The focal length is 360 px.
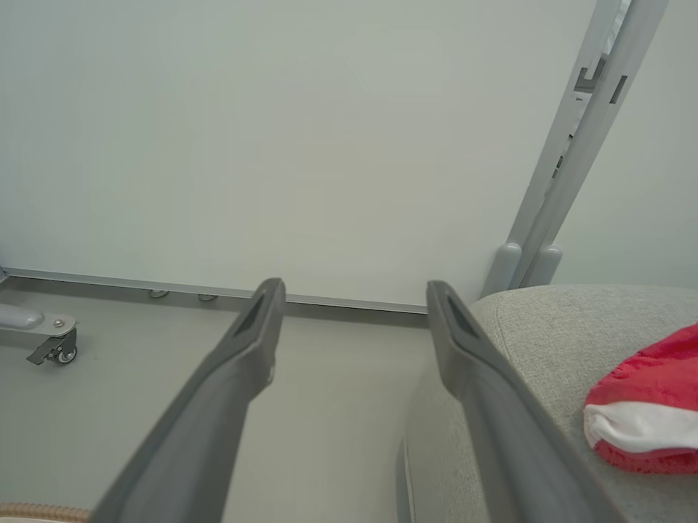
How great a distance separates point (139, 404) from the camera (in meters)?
0.55

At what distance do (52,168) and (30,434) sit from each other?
403mm

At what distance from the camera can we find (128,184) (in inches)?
21.67

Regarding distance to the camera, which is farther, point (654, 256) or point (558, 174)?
point (654, 256)

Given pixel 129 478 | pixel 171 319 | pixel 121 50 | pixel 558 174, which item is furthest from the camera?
pixel 171 319

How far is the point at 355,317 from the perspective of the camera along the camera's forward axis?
744 mm

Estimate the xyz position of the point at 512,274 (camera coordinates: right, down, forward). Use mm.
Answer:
(278, 23, 611)

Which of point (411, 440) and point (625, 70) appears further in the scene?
point (625, 70)

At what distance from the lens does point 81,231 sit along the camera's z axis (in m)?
0.60

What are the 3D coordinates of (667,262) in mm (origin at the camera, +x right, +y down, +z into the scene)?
(541, 2, 599)

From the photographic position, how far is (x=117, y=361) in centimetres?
60.8

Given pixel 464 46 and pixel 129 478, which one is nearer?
pixel 129 478

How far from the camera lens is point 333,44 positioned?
43.4 cm

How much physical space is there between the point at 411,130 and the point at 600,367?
0.36 m

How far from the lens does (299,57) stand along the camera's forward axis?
1.455ft

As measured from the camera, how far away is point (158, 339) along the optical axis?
0.65 metres

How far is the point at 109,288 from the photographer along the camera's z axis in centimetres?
75.3

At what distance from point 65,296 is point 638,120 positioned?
1048 mm

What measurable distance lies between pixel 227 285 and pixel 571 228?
597 mm

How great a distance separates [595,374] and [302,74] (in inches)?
17.54

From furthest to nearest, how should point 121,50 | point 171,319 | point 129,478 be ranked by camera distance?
point 171,319
point 121,50
point 129,478

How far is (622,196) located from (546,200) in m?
0.11

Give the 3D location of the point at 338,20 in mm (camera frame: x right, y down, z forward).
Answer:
(-12, -288, 420)
